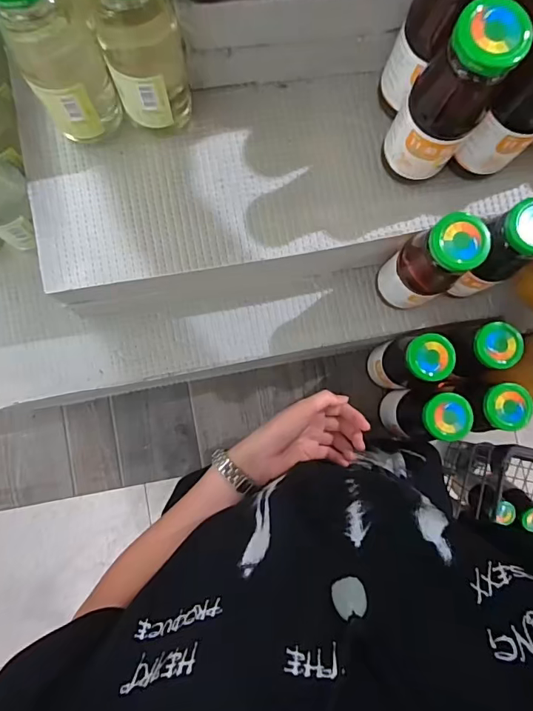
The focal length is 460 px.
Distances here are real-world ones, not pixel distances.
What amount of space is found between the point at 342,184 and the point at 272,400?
29.5 cm

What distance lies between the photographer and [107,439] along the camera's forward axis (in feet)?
2.00

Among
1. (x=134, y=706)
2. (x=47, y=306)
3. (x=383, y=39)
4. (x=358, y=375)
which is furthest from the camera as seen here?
(x=358, y=375)

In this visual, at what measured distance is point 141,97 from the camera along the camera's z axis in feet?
1.25

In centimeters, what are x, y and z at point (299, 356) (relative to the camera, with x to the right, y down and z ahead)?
(3.9, 0.1, 54.7)

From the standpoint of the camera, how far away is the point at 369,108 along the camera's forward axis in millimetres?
455

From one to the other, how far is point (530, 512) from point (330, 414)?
0.60 m

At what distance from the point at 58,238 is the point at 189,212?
125 mm

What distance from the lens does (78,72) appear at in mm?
363

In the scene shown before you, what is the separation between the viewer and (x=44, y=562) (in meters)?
1.38

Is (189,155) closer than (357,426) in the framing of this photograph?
Yes

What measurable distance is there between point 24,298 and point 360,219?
382 mm

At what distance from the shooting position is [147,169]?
445 millimetres

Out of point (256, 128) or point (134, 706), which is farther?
point (256, 128)

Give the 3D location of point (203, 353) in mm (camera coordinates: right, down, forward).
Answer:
(-73, -2, 532)

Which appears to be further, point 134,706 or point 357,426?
point 357,426

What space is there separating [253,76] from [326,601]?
452 millimetres

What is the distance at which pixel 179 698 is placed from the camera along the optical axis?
23.8 centimetres

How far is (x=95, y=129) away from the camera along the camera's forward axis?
408 mm

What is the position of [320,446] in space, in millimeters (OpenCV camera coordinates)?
(61, 102, 515)

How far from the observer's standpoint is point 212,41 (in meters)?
0.40

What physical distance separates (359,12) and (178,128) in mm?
188

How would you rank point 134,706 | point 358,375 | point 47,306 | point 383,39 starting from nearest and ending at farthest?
point 134,706 → point 383,39 → point 47,306 → point 358,375
